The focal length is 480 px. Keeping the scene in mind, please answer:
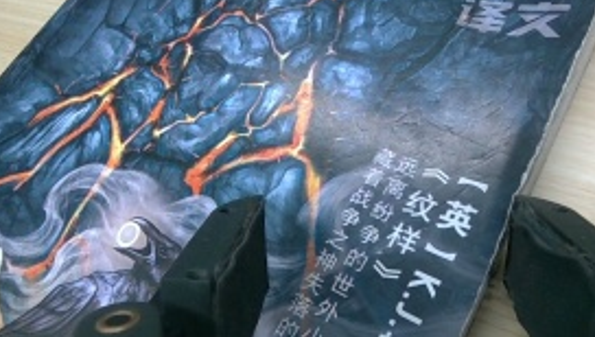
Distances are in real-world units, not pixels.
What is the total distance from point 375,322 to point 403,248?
15 millimetres

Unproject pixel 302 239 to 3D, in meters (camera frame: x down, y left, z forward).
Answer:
(0.015, -0.001, 0.098)

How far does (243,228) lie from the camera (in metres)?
0.084

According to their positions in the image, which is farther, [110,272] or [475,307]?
[110,272]

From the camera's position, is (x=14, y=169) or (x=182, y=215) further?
(x=14, y=169)

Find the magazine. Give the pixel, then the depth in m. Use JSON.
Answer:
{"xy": [243, 79], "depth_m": 0.137}

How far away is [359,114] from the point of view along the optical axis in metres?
0.111

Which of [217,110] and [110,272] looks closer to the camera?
[110,272]

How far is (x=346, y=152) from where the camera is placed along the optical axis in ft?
0.346

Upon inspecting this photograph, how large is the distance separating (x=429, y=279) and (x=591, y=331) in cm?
2.9

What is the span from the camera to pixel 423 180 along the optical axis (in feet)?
0.311

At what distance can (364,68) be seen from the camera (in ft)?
0.395

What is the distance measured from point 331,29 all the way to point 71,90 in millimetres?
93

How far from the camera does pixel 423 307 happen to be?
8.3 cm

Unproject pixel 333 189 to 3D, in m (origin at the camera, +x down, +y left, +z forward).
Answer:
(0.004, -0.008, 0.101)

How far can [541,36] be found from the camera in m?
0.101

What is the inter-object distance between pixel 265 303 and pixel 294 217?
0.019 meters

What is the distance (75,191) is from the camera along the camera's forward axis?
136 millimetres
